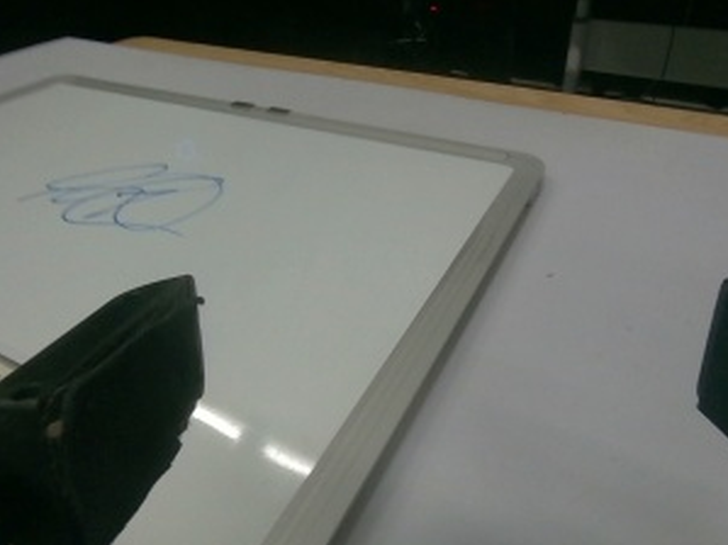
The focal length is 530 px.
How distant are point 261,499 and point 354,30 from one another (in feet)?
5.902

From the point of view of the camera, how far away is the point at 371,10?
1.741 meters

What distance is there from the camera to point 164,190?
31.7 centimetres

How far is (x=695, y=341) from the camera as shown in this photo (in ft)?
0.669

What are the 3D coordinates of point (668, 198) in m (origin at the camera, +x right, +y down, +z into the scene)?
(0.172, -0.042, 0.288)

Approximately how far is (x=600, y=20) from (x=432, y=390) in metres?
1.632

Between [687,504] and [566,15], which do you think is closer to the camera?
[687,504]

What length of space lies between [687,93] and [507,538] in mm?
1737

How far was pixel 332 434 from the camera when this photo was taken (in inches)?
7.06

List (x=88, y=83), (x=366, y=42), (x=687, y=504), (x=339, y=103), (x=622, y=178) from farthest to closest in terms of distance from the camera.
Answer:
(x=366, y=42), (x=88, y=83), (x=339, y=103), (x=622, y=178), (x=687, y=504)

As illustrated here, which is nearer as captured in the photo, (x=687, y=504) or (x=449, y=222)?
(x=687, y=504)

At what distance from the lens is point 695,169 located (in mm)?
312

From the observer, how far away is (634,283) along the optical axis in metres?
0.234

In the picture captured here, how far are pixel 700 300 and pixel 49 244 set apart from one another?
0.315m

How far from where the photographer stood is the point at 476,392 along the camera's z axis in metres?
0.193

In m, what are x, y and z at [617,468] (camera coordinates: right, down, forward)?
(0.082, 0.063, 0.165)

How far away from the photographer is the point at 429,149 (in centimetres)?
33.5

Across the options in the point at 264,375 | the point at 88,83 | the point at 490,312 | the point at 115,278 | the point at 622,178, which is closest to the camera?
the point at 264,375

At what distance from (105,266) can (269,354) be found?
107 millimetres

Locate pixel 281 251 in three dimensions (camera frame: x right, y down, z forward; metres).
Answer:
(-0.040, -0.010, 0.262)

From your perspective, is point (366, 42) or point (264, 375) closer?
point (264, 375)

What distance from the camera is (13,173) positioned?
1.149 feet

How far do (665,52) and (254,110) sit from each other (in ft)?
4.838
